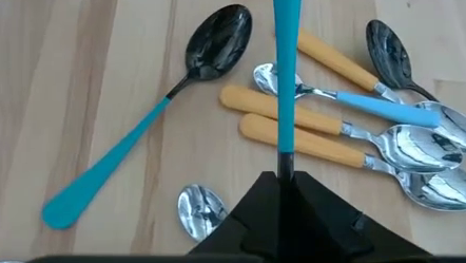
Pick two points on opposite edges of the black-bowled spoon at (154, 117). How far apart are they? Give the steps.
True span ≈ 19.9 cm
Endpoints: (58, 229), (247, 10)
Apparent span = √((247 - 58)² + (229 - 10)²) = 289 px
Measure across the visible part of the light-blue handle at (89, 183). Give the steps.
True span ≈ 10.6 cm
Endpoints: (47, 225), (165, 108)
Apparent span = √((165 - 47)² + (225 - 108)²) = 166 px
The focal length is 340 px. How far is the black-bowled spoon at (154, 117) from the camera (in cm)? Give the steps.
Depth = focal length × true span / apparent span = 340 × 19.9 / 289 = 23.4 cm
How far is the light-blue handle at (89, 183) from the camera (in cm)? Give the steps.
Depth = focal length × true span / apparent span = 340 × 10.6 / 166 = 21.7 cm
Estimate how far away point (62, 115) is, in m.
0.235
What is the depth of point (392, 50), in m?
0.290
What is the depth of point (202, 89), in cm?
26.2
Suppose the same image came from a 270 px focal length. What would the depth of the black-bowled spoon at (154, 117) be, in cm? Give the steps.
Depth = focal length × true span / apparent span = 270 × 19.9 / 289 = 18.6 cm
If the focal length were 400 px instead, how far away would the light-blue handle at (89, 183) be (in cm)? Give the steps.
Depth = focal length × true span / apparent span = 400 × 10.6 / 166 = 25.5 cm
